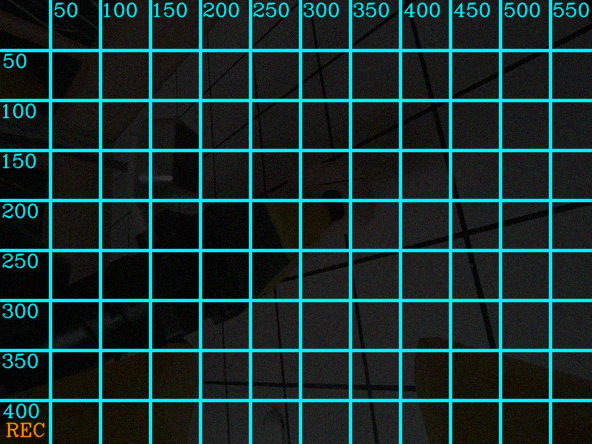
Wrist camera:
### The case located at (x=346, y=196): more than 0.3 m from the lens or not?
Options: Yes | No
No

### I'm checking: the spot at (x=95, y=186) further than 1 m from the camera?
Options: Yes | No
No

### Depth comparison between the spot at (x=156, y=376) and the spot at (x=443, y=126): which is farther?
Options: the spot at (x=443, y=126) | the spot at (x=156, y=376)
the spot at (x=443, y=126)

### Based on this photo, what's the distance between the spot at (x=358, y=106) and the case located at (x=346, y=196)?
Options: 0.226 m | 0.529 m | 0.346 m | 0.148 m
0.148 m

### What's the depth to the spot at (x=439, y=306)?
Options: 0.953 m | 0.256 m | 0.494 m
0.256 m

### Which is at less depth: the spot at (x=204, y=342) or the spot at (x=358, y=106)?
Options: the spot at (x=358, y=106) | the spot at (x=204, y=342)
the spot at (x=358, y=106)

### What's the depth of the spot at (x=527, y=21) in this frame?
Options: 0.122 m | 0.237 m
0.237 m

